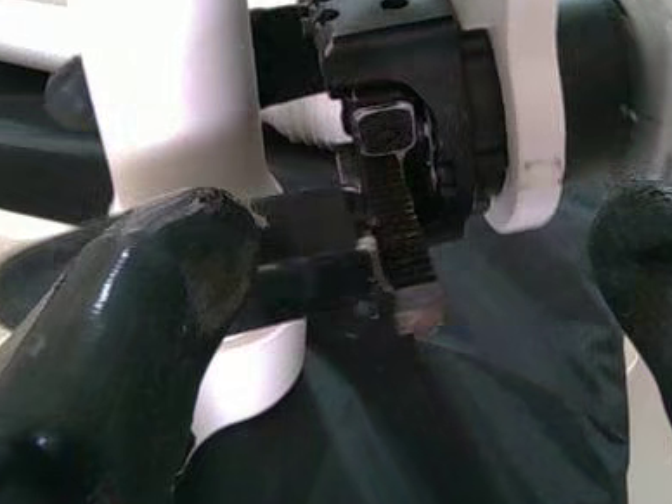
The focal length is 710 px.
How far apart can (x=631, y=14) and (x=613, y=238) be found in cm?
7.4

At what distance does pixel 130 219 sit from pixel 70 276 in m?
0.01

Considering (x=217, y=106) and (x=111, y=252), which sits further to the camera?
(x=217, y=106)

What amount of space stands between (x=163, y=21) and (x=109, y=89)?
0.071 ft

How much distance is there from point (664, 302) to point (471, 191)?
0.07m

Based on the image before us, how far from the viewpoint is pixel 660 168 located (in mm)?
147

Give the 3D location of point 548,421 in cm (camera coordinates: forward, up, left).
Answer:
(23.8, -5.7, -7.2)

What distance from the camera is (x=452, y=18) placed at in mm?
133

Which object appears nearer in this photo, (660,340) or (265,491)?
(660,340)

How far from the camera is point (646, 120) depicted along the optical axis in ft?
0.47

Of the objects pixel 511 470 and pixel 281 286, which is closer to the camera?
pixel 281 286

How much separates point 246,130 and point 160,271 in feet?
0.29

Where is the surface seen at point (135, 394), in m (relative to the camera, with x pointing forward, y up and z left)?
(0.067, -0.013, 0.019)

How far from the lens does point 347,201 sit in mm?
135

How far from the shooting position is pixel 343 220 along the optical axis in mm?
133

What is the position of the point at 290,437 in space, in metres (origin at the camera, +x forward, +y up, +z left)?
(0.232, -0.059, 0.015)

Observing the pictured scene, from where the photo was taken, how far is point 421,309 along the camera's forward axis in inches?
5.07

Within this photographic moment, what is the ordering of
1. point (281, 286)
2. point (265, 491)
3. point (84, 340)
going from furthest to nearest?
point (265, 491) → point (281, 286) → point (84, 340)

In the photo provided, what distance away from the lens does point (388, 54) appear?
0.13 m

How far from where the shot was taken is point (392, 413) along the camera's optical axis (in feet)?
0.79

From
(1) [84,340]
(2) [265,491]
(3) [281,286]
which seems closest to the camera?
(1) [84,340]

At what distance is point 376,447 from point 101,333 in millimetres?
175

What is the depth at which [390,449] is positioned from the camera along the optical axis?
9.03 inches
